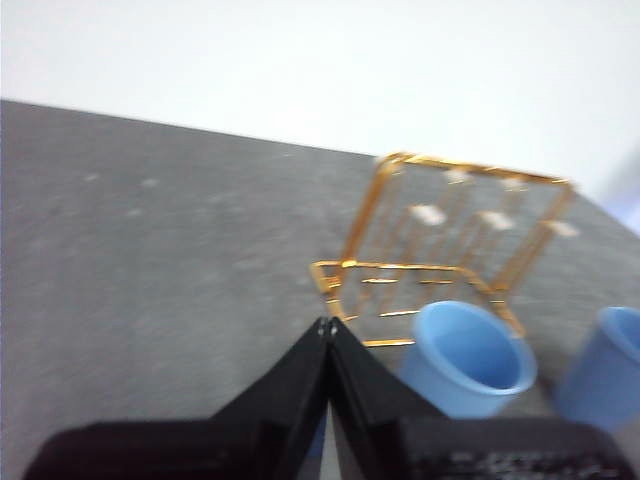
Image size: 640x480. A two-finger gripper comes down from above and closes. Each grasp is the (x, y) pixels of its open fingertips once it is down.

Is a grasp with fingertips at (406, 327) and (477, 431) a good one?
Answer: Yes

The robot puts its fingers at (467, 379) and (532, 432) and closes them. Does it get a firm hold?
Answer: Yes

